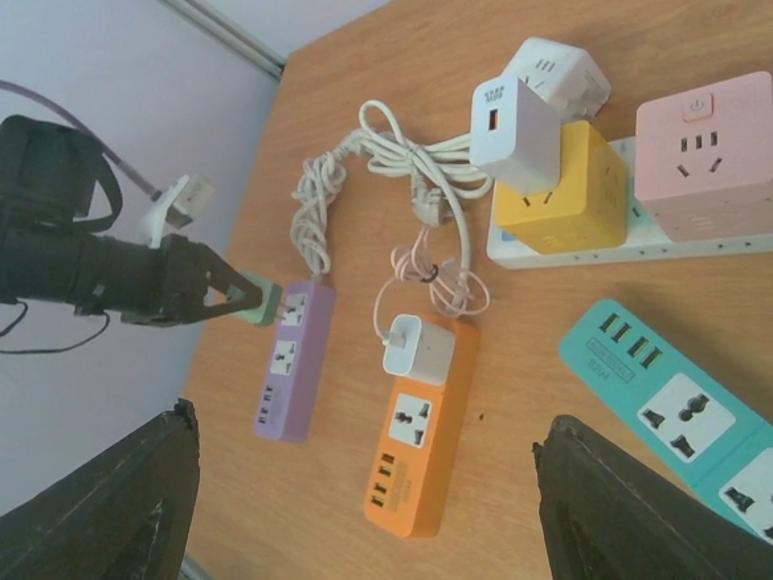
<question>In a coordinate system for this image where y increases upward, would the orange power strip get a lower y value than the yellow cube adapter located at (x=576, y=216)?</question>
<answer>yes</answer>
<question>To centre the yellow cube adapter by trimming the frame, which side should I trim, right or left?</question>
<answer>left</answer>
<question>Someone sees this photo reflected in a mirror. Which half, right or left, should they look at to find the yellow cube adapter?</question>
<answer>left</answer>
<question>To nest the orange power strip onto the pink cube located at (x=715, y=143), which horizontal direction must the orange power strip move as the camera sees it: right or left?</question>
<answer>right</answer>
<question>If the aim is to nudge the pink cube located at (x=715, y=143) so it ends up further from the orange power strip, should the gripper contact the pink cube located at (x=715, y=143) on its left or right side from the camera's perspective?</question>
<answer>left</answer>
